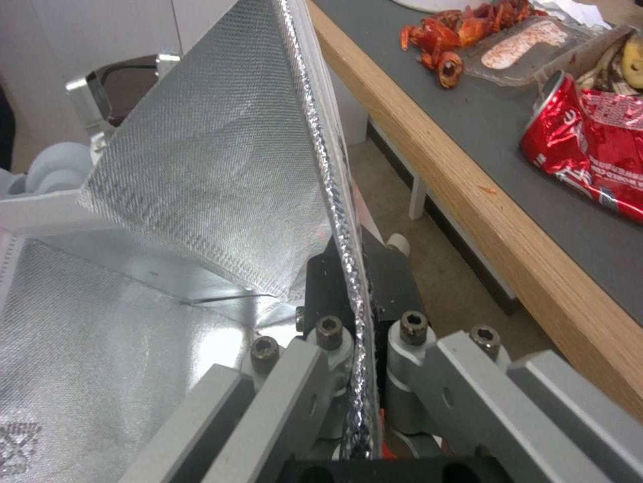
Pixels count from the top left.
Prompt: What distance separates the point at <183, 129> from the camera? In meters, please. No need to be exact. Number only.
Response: 0.16

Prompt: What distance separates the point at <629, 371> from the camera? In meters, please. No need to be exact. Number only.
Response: 0.17

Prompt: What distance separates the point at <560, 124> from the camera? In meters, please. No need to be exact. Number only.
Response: 0.25

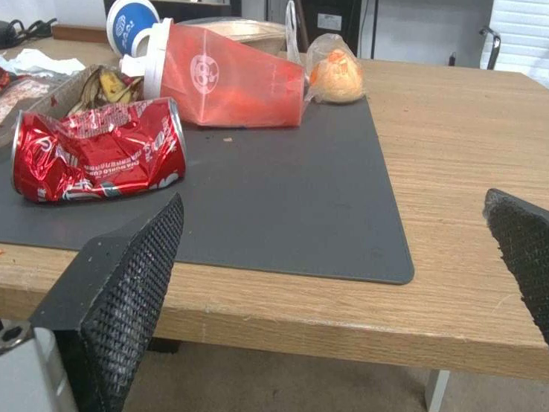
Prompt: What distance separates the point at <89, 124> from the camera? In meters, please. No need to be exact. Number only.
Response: 0.33

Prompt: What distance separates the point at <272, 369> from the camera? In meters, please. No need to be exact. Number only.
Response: 1.16

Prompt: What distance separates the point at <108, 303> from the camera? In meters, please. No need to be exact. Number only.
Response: 0.08

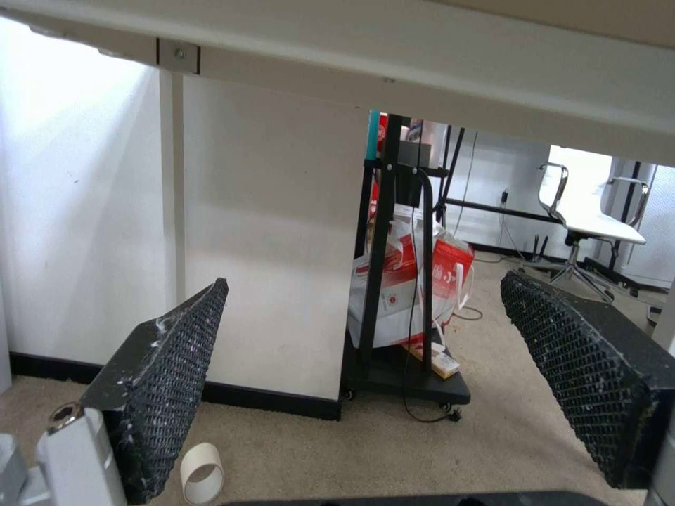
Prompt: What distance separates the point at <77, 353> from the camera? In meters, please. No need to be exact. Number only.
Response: 0.94

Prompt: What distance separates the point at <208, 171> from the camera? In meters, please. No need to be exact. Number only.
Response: 0.82

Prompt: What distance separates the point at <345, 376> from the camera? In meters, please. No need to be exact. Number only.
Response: 1.00

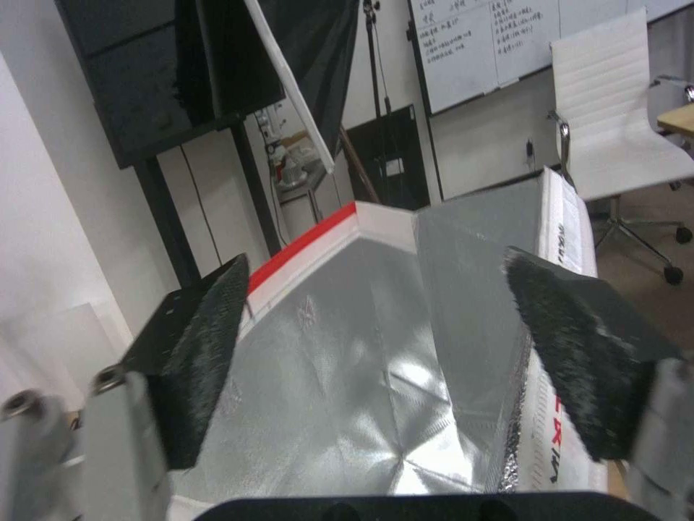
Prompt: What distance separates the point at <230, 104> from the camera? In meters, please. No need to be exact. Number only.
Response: 0.98

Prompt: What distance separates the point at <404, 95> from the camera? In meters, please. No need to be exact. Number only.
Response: 2.34

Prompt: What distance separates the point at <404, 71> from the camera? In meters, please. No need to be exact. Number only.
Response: 2.28

